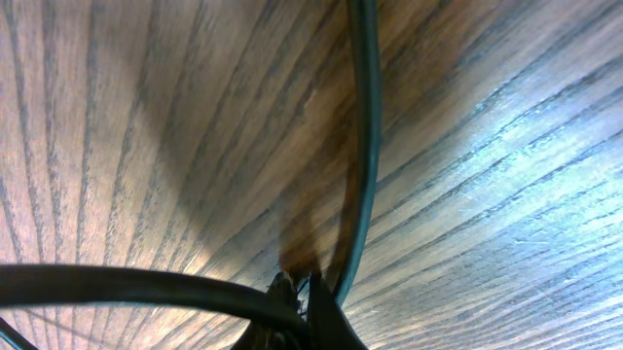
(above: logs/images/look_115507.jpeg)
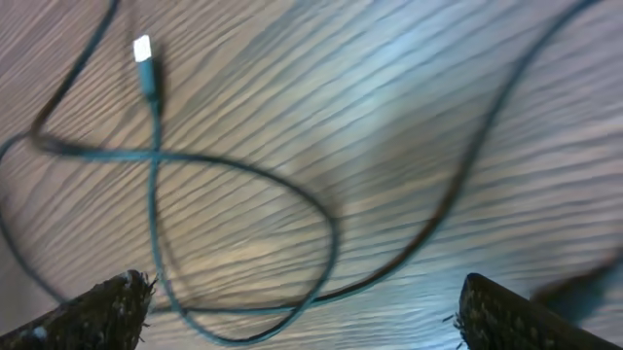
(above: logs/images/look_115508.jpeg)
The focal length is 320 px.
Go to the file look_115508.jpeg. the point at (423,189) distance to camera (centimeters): 17
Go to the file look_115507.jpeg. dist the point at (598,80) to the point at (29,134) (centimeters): 12
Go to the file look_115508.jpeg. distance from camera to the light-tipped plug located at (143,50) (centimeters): 21
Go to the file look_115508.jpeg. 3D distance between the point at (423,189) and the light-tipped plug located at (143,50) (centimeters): 20
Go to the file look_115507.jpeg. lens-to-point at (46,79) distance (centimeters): 7
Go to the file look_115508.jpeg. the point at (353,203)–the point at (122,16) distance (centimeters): 20
